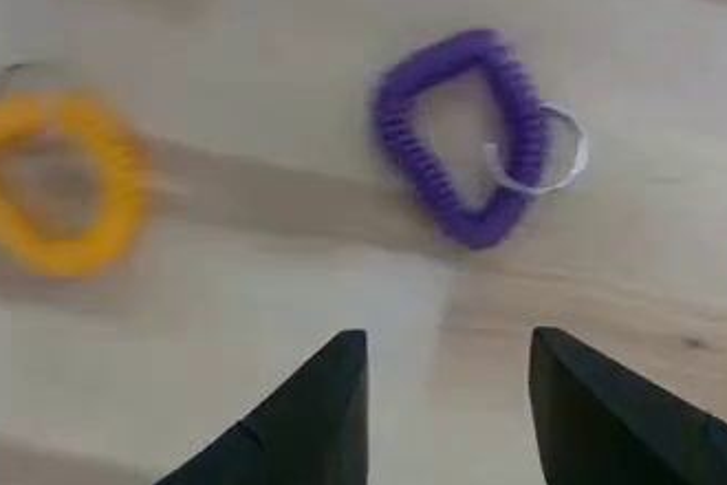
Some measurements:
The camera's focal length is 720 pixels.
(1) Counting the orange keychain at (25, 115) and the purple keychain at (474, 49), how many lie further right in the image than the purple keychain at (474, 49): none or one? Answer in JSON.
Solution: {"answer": "none"}
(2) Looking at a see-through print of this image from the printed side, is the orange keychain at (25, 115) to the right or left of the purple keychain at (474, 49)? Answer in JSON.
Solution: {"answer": "left"}
